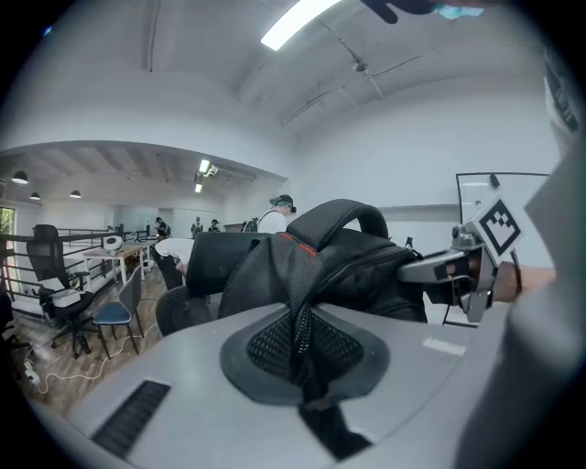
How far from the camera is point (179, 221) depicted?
4439 millimetres

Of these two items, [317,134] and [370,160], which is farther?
[317,134]

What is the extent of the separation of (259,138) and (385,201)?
2089mm

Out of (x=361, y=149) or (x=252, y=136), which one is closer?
(x=361, y=149)

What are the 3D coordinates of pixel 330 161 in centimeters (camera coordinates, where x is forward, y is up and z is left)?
(195.6, 110.6, -53.3)

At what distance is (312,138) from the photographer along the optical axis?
86.87 inches

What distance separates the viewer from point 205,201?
16.635 feet

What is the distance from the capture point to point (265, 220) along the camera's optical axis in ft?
4.092

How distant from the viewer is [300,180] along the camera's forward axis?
2.423 metres

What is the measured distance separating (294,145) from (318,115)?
2.351ft

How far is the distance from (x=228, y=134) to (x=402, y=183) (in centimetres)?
237.3

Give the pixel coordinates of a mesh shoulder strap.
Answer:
(295, 321)

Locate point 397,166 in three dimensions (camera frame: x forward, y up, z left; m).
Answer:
(1.272, 0.766, -1.167)

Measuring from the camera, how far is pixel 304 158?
2.358m

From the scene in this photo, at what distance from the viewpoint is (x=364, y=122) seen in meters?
1.501

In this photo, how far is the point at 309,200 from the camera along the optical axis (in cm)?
226.0

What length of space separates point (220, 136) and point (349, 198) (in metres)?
2.016
